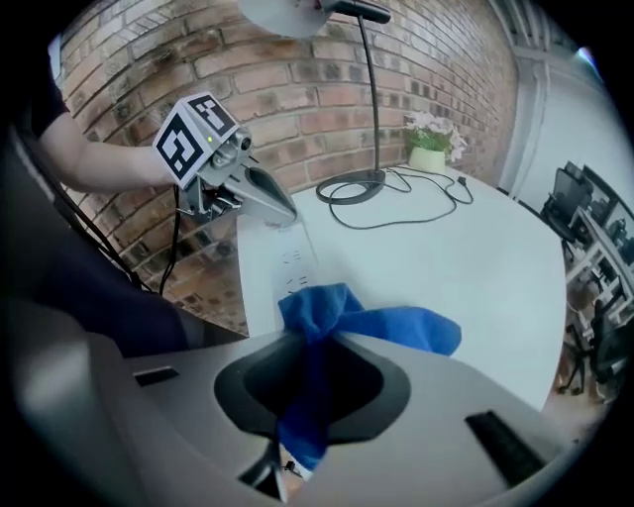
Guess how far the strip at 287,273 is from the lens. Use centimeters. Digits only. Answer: 16.5
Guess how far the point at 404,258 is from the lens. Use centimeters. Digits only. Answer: 19.1
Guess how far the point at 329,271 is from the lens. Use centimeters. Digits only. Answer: 19.7
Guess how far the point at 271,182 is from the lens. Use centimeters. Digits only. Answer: 20.2
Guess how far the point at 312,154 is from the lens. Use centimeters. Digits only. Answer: 34.8
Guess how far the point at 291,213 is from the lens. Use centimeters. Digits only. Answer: 20.4
